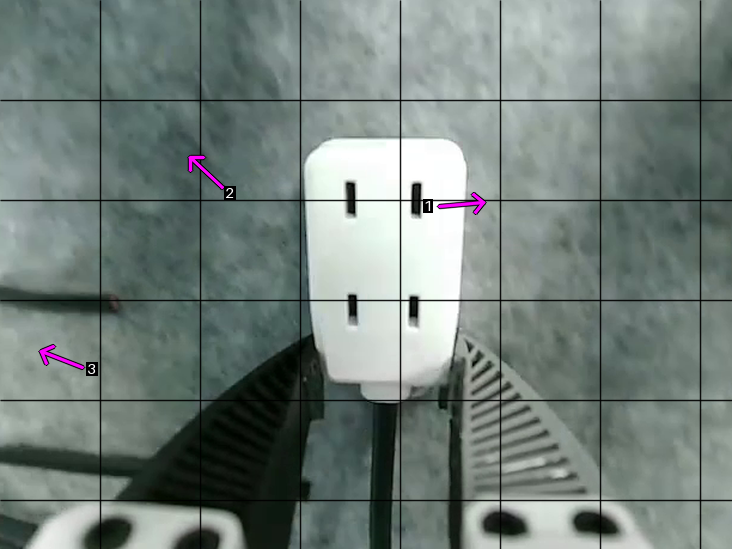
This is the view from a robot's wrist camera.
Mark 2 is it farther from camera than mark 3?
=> No.
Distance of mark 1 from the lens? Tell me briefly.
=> The depth at mark 1 is 4.4 inches.
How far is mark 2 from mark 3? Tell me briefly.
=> The distance separating mark 2 and mark 3 is roughly 2.6 inches.
